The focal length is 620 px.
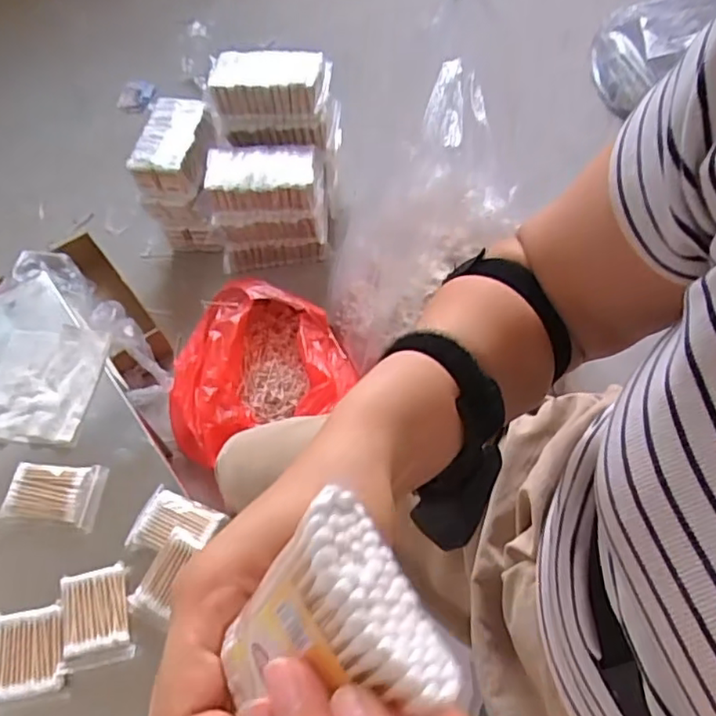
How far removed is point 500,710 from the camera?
0.456m

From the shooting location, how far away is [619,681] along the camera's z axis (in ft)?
1.036

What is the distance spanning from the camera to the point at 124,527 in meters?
0.636

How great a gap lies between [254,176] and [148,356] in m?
0.378

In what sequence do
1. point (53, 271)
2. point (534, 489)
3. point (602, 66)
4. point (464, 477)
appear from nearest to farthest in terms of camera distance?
point (464, 477)
point (534, 489)
point (53, 271)
point (602, 66)

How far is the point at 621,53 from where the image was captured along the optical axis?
4.713 feet

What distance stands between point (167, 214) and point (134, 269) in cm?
15.8

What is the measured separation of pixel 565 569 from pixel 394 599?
27.1cm

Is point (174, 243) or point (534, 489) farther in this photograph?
point (174, 243)

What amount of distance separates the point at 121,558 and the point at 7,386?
249mm

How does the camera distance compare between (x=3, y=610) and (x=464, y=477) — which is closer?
(x=464, y=477)

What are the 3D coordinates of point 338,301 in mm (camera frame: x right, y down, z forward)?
(-35, -102, 1199)

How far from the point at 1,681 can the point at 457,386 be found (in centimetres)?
51.0

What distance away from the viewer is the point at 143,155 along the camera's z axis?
1.235 metres

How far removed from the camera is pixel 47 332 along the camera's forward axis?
75.5 centimetres

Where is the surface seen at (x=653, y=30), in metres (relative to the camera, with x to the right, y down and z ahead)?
(0.650, -0.711, 1.401)

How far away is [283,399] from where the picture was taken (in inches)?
45.13

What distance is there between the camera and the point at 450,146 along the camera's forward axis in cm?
93.9

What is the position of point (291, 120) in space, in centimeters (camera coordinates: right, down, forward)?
(-12.1, -44.4, 124.6)

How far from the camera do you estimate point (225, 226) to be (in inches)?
49.36

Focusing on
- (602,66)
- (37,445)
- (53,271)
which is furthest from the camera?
(602,66)

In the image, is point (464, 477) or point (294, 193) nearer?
point (464, 477)

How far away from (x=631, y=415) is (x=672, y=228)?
0.078 m
